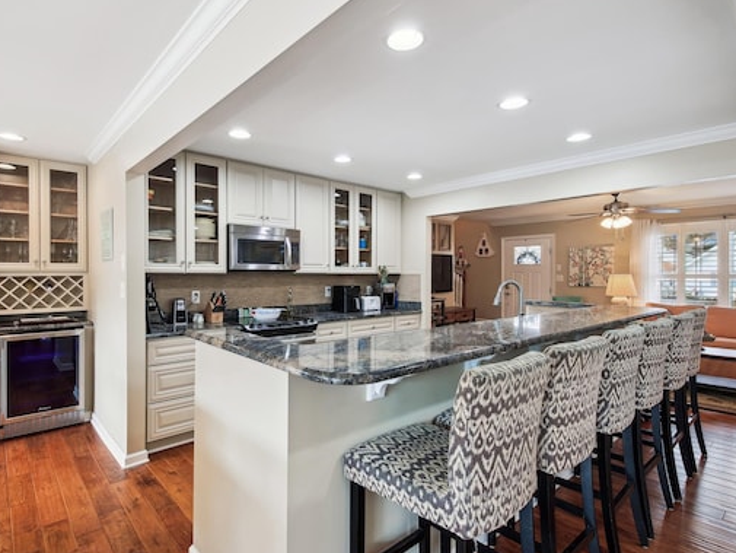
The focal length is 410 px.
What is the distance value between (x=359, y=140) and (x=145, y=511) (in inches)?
110

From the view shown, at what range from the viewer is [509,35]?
177 centimetres

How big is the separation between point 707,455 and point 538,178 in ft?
8.28

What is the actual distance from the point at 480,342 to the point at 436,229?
465 centimetres

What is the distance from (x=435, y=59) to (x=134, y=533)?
2801mm

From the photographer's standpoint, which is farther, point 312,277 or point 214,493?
point 312,277

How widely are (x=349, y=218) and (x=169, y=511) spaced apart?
331 centimetres

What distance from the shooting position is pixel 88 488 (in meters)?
2.44

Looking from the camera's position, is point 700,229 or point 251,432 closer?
point 251,432

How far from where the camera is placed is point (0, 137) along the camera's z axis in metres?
2.79

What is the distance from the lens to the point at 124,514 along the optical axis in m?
2.20

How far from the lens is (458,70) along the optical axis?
207 cm

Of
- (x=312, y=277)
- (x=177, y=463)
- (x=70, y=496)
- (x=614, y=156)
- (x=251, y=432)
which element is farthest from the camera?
(x=312, y=277)

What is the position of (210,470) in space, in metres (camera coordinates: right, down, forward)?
(-0.69, 0.84, 1.73)

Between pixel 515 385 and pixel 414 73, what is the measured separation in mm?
1595

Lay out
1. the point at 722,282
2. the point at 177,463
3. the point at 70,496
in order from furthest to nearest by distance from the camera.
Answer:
the point at 722,282 > the point at 177,463 > the point at 70,496

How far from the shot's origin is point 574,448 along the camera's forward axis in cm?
159

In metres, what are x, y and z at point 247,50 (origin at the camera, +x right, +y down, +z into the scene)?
(-0.44, -0.82, 1.44)

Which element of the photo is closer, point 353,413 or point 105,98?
point 353,413

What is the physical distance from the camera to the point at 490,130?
2.98 meters

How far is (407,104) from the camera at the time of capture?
2464 mm

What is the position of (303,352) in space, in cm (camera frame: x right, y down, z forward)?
(-22, 26, 138)

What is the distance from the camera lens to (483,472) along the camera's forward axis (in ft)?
3.84
